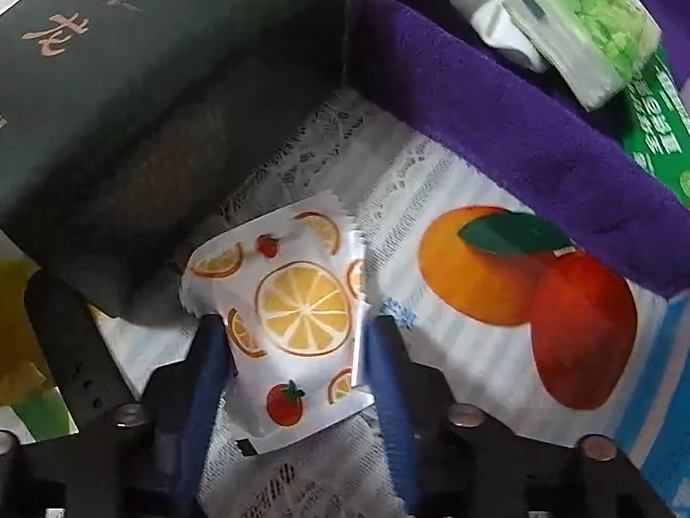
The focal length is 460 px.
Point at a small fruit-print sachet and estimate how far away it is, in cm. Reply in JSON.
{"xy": [281, 279], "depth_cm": 12.8}
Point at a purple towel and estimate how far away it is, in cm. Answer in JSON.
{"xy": [443, 84], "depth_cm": 13.6}
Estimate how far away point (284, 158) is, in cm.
15.2
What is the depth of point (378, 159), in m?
0.152
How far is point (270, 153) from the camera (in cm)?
14.5
